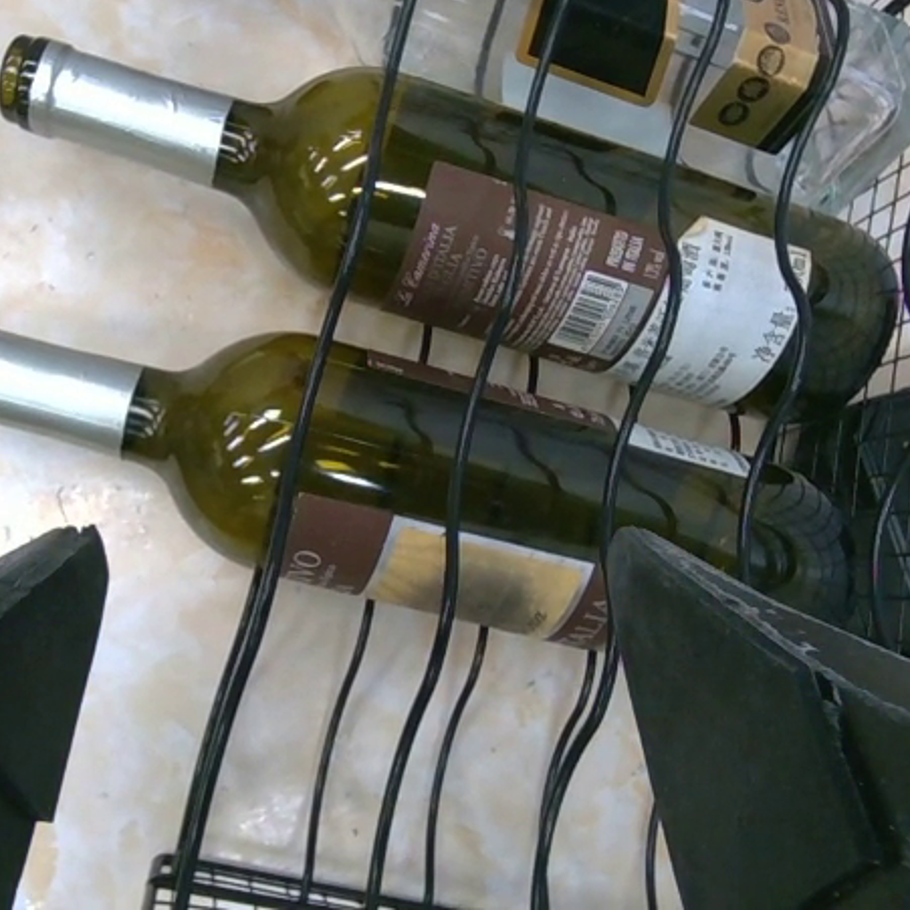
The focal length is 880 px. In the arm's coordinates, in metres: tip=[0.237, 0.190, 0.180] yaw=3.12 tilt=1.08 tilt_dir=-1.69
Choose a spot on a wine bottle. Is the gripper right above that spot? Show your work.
Wine bottle: pixel (202, 420)
Where the gripper would land: (289, 574)
Error right in the image ≈ -0.026 m
Error up in the image ≈ 0.043 m
Image right, in the arm's axes = (cos(yaw), sin(yaw)) = (cos(3.12), sin(3.12)) = (-1.000, 0.022)
Image up, in the arm's axes = (-sin(yaw), cos(yaw)) = (-0.022, -1.000)
Move = error right × image right + error up × image up = -0.026 × (-1.000, 0.022) + 0.043 × (-0.022, -1.000) = (0.025, -0.044) m
New position = tip + move = (0.237, 0.190) + (0.025, -0.044) = (0.262, 0.146) m
Length of the move = √(0.025² + (-0.044)²) = 0.051 m
Lined up (within 0.02 m)? 0.051 ≥ 0.02, so no
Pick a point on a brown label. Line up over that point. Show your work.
Brown label: pixel (594, 255)
Where the gripper would land: (289, 574)
Error right in the image ≈ 0.088 m
Error up in the image ≈ 0.096 m
Image right, in the arm's axes = (cos(yaw), sin(yaw)) = (cos(3.12), sin(3.12)) = (-1.000, 0.022)
Image up, in the arm's axes = (-sin(yaw), cos(yaw)) = (-0.022, -1.000)
Move = error right × image right + error up × image up = 0.088 × (-1.000, 0.022) + 0.096 × (-0.022, -1.000) = (-0.090, -0.094) m
New position = tip + move = (0.237, 0.190) + (-0.090, -0.094) = (0.147, 0.096) m
Length of the move = √((-0.090)² + (-0.094)²) = 0.130 m
Lined up before moving (within 0.02 m)? 0.130 ≥ 0.02, so no
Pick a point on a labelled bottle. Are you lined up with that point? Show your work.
Labelled bottle: pixel (630, 51)
Where the gripper would land: (289, 574)
Error right in the image ≈ 0.106 m
Error up in the image ≈ 0.170 m
Image right, in the arm's axes = (cos(yaw), sin(yaw)) = (cos(3.12), sin(3.12)) = (-1.000, 0.022)
Image up, in the arm's axes = (-sin(yaw), cos(yaw)) = (-0.022, -1.000)
Move = error right × image right + error up × image up = 0.106 × (-1.000, 0.022) + 0.170 × (-0.022, -1.000) = (-0.110, -0.168) m
New position = tip + move = (0.237, 0.190) + (-0.110, -0.168) = (0.127, 0.022) m
Length of the move = √((-0.110)² + (-0.168)²) = 0.201 m
Lined up (within 0.02 m)? 0.201 ≥ 0.02, so no
